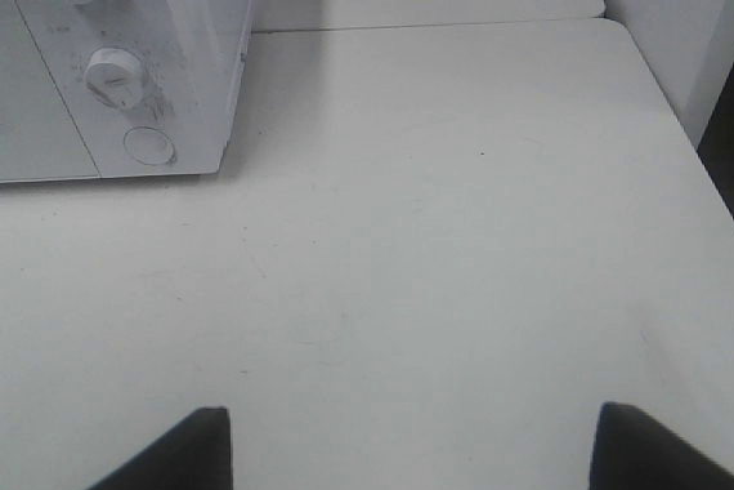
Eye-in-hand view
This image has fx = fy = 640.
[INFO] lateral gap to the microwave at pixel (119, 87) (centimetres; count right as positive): -19
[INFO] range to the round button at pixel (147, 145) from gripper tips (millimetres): 441
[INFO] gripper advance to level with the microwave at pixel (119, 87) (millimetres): 354
